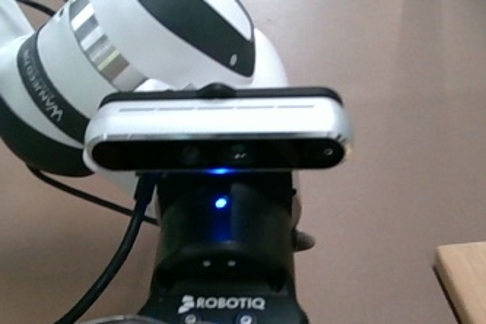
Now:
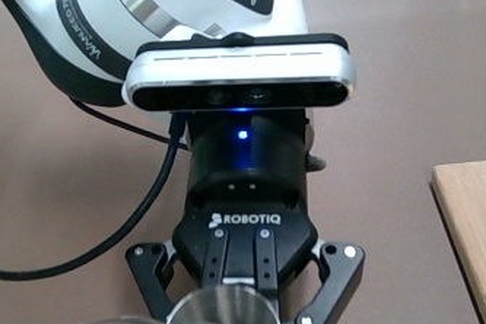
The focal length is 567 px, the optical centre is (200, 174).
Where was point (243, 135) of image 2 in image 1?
[221, 203]
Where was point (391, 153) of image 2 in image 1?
[388, 234]
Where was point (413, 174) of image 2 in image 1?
[413, 256]
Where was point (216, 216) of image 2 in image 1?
[188, 299]
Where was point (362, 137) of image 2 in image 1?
[355, 216]
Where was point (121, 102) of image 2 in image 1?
[85, 171]
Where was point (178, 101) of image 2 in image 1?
[146, 159]
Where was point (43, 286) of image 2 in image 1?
out of view
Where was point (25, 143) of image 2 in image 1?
out of view
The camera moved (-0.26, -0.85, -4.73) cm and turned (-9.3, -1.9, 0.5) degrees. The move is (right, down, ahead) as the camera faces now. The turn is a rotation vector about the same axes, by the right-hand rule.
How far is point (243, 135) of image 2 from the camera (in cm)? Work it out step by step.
In image 1: (221, 203)
Lens distortion: small
Without the rotation = (221, 203) rotated by (9.3, 1.9, -0.5) degrees = (240, 110)
Parallax in y = 110 − 135 = -25 px
Pixels from centre = 110 − 174 = -64 px
Depth = (focal length × move down − pixels from centre × move ahead) ÷ parallax = (567 × (-0.85) − (-64) × (-4.73)) ÷ (-25) = (-481.95 − 302.72) ÷ (-25) = -784.67 ÷ (-25) = 31.4 cm
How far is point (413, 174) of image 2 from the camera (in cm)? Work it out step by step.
In image 1: (413, 256)
Lens distortion: small
Without the rotation = (413, 256) rotated by (9.3, 1.9, -0.5) degrees = (433, 162)
Parallax in x = 433 − 413 = 20 px
Pixels from centre = 433 − 200 = 233 px
Depth = (focal length × move right − pixels from centre × move ahead) ÷ parallax = (567 × (-0.26) − 233 × (-4.73)) ÷ 20 = (-147.42 − (-1102.09)) ÷ 20 = 954.67 ÷ 20 = 47.7 cm
